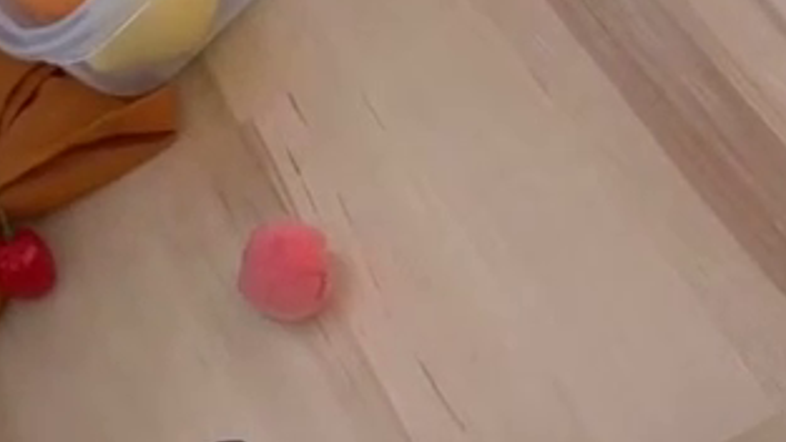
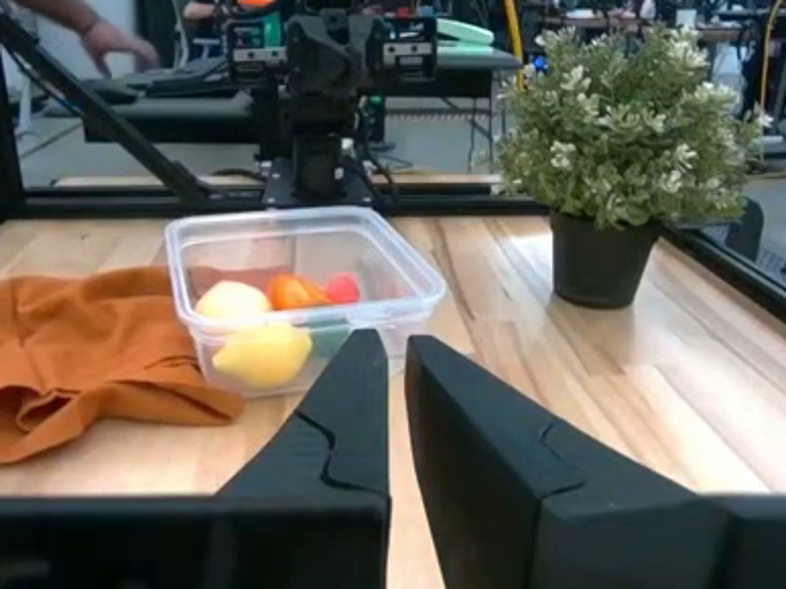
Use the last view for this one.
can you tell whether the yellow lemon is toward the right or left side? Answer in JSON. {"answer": "left"}
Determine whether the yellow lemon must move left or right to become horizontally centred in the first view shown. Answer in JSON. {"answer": "right"}
